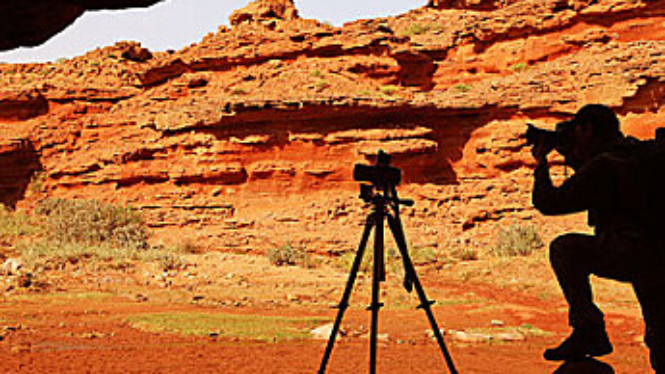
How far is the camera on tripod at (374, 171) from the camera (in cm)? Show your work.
Edge pixels: (352, 170), (401, 170)
Actual size ~ 36.0 cm
Size in pixels = 401 - 352 = 49 px
Focal length ~ 670 px
Distance from the camera = focal length * actual size / size in pixels = 670 * 36.0 / 49 = 492.2 cm
